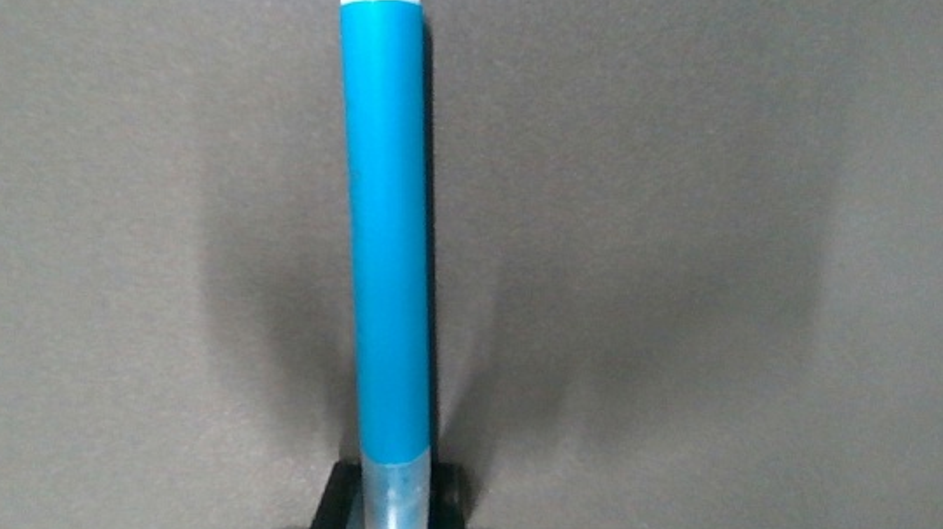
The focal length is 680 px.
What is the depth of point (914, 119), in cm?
13.9
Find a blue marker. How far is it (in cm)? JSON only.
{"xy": [381, 11], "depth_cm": 11.6}
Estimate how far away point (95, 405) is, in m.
0.155
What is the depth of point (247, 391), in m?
0.154
